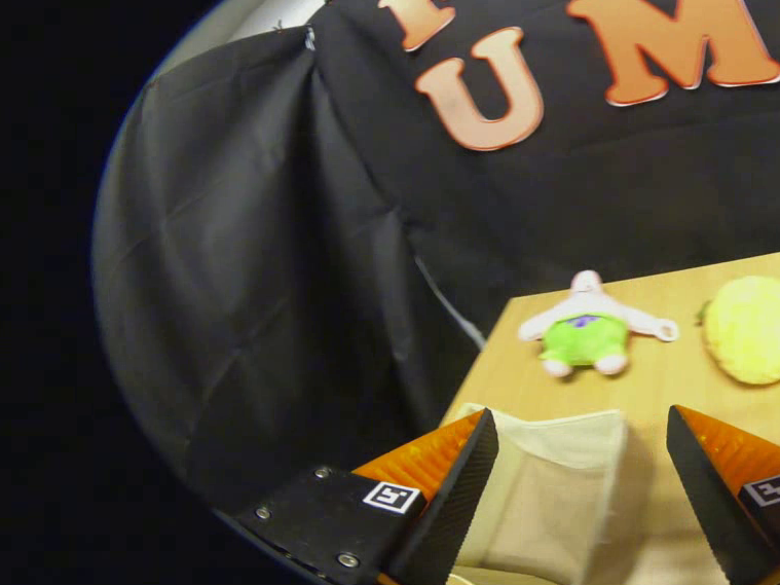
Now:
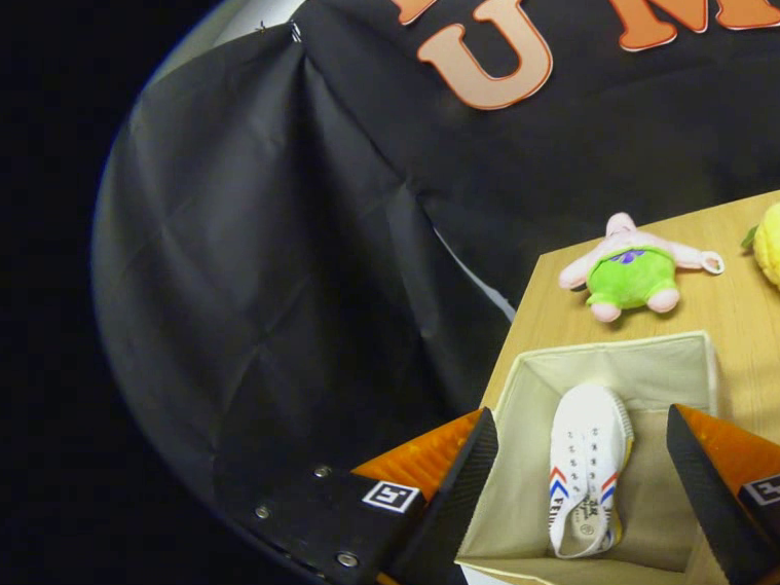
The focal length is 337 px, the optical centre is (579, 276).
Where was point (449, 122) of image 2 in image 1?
[441, 156]
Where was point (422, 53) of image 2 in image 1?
[421, 84]
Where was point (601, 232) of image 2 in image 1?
[568, 287]
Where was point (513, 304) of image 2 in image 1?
[483, 339]
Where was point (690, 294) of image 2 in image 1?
[639, 358]
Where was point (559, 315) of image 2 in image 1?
[517, 362]
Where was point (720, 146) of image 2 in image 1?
[697, 207]
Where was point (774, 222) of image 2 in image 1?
[724, 302]
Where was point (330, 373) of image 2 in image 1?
[304, 384]
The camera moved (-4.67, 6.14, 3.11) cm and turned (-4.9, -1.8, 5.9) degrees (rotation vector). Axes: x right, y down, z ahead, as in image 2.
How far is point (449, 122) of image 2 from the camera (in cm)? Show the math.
Match in image 1: (441, 156)
Lens distortion: too large to triangulate
Depth ≈ 71.3 cm
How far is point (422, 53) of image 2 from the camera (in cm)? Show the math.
Match in image 1: (421, 84)
Lens distortion: too large to triangulate
Depth ≈ 57.4 cm
